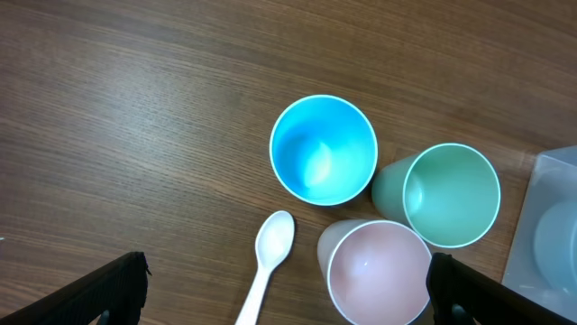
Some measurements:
How far sideways, vertically and forward or back is the pink cup at column 355, row 270 from the tool tip?
Options: right by 6.0 cm, down by 13.0 cm, forward by 12.3 cm | left by 6.0 cm, down by 13.0 cm, forward by 12.3 cm | right by 6.0 cm, up by 13.0 cm, forward by 12.3 cm | left by 6.0 cm, up by 13.0 cm, forward by 12.3 cm

right by 6.0 cm, down by 13.0 cm, forward by 12.3 cm

Which is in closer range of the fingertips, the blue bowl at column 323, row 139 or the green cup at column 435, row 189?
Options: the green cup | the blue bowl

the blue bowl

My fingers vs the spoon at column 275, row 236: how far apart, left to right?

Left by 1.2 cm.

How far must I push the gripper forward so the fingertips line up with the spoon at column 275, row 236?
Options: 14.1 cm | 7.6 cm | 26.2 cm

14.1 cm

